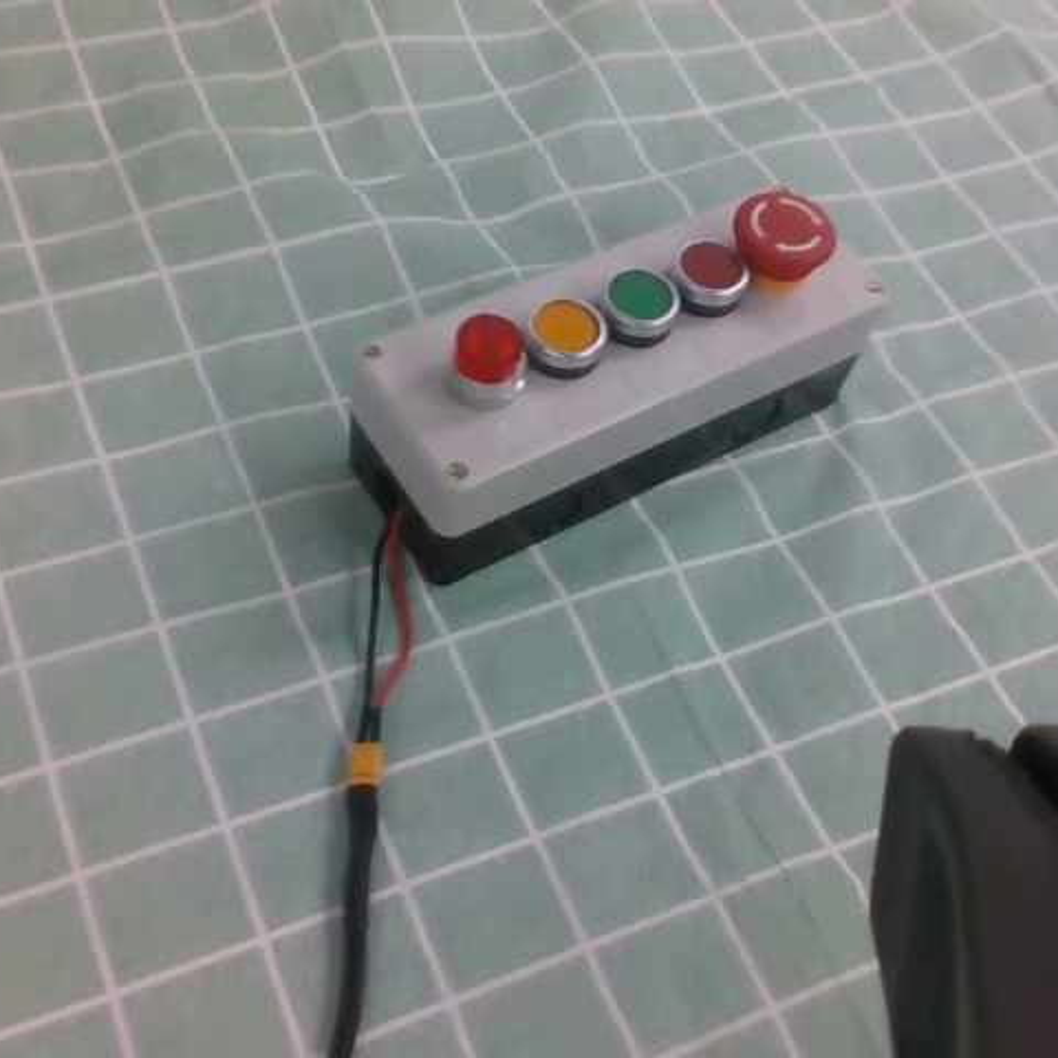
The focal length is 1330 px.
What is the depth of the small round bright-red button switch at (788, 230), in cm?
52.9
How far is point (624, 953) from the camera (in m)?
0.433
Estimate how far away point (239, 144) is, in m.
0.612
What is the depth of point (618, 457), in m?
0.488
